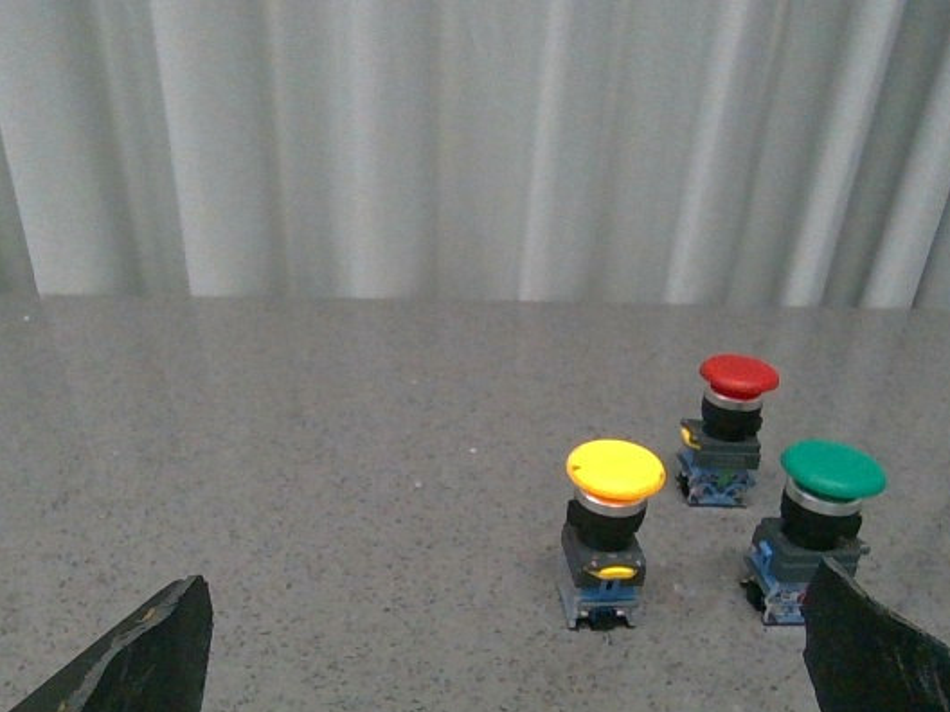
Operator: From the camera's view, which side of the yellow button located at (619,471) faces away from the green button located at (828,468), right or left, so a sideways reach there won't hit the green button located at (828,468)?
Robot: Left
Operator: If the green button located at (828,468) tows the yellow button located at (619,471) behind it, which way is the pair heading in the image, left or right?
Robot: Right
